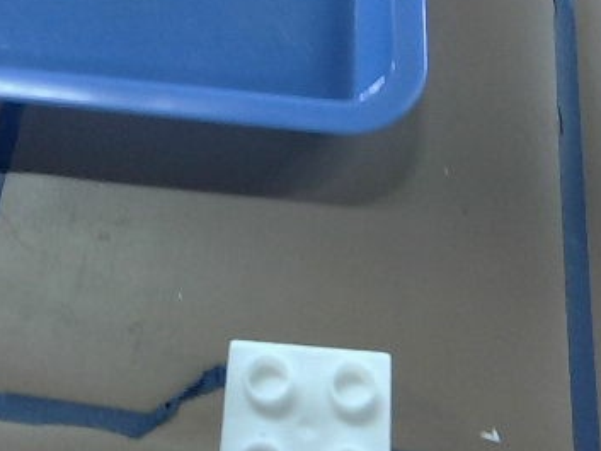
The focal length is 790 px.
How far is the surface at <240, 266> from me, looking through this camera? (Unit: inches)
12.2 in or so.

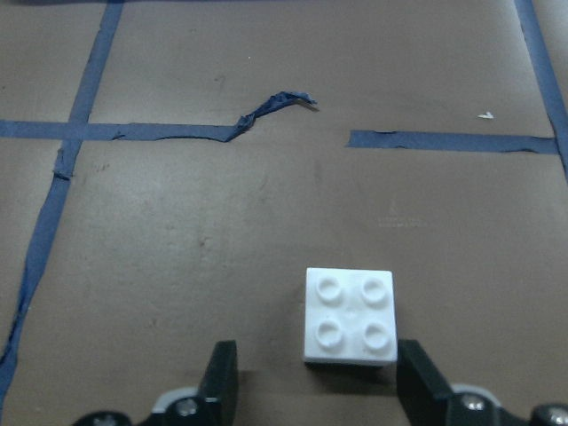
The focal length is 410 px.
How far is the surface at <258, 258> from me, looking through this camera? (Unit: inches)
7.0 in or so.

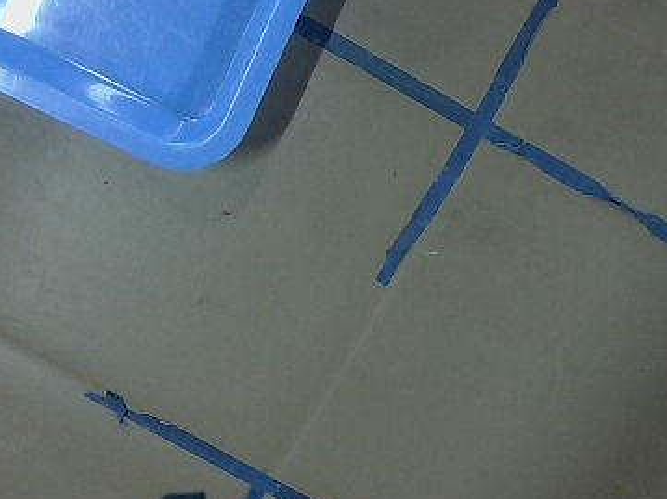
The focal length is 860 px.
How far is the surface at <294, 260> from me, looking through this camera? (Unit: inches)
18.9 in or so.

